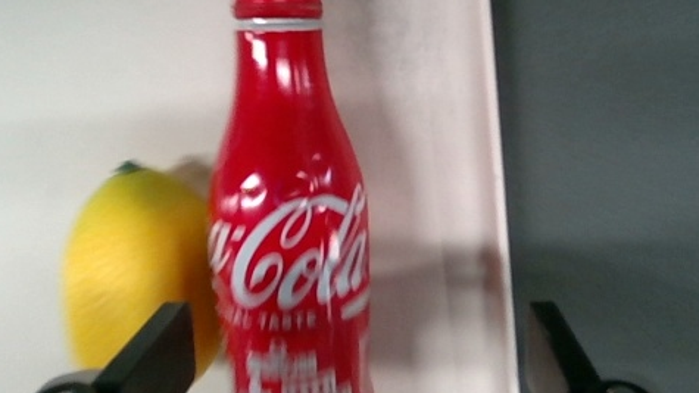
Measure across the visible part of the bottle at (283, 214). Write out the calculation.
Real size ≈ 4.8 cm
Endpoints: (211, 217), (367, 211)
Size in pixels = sqrt((367 - 211)^2 + (217 - 211)^2) = 156 px
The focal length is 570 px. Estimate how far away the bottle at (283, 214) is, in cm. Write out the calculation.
Distance = focal length * real size / size in pixels = 570 * 4.8 / 156 = 17.5 cm
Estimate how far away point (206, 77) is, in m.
0.23
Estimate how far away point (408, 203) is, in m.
0.22
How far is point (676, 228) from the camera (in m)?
0.21
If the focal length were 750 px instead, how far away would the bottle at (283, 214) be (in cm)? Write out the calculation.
Distance = focal length * real size / size in pixels = 750 * 4.8 / 156 = 23.1 cm
